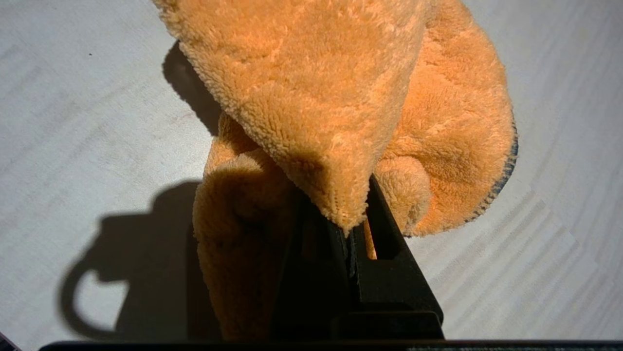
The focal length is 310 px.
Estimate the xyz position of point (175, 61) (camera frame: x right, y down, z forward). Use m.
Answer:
(-0.058, -0.049, 0.134)

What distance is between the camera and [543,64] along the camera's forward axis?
0.600ft

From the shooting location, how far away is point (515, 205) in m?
0.167

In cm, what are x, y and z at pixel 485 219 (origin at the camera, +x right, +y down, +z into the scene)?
(9.0, 2.2, 16.1)

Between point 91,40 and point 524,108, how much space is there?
0.216 metres

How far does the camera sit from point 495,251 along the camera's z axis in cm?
16.1

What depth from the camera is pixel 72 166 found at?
0.121 m

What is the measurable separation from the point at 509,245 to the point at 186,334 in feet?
0.526

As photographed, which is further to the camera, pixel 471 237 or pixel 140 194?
pixel 471 237

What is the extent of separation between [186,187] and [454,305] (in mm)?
136

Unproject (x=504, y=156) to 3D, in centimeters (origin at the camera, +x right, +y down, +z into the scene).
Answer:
(7.1, -0.8, 11.4)

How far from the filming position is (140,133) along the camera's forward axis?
12.7 cm

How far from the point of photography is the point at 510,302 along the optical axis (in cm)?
16.0

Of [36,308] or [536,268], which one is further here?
[536,268]

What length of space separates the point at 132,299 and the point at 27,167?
0.206ft

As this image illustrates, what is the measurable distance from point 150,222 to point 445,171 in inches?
4.58

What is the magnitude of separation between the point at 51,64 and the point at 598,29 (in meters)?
0.297

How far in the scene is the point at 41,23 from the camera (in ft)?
0.404

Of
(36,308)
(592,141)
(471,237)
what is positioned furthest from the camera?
(592,141)

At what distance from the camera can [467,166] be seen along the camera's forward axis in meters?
0.114

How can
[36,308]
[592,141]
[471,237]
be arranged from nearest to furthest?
[36,308] < [471,237] < [592,141]

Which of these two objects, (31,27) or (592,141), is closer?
(31,27)

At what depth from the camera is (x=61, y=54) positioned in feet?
0.406
